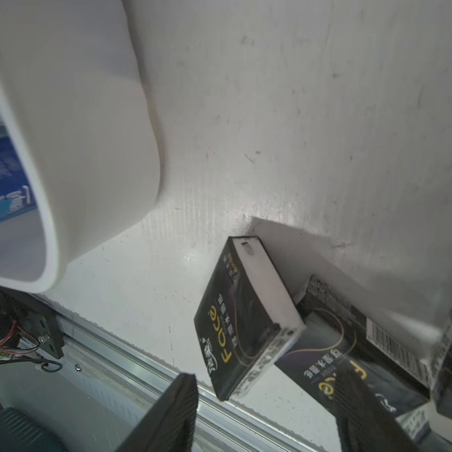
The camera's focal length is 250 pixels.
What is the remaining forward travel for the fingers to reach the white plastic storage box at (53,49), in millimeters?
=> 30 mm
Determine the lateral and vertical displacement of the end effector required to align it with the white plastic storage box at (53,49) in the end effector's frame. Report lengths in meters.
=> Left 0.063 m / up 0.100 m
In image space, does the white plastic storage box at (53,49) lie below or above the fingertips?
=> Above
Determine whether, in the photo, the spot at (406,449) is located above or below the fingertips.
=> Below
